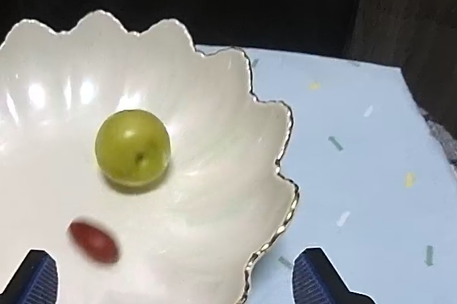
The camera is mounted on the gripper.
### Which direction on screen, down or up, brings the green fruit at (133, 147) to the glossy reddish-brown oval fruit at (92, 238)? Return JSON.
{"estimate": "down"}

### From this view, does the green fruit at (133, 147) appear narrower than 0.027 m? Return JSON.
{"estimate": false}

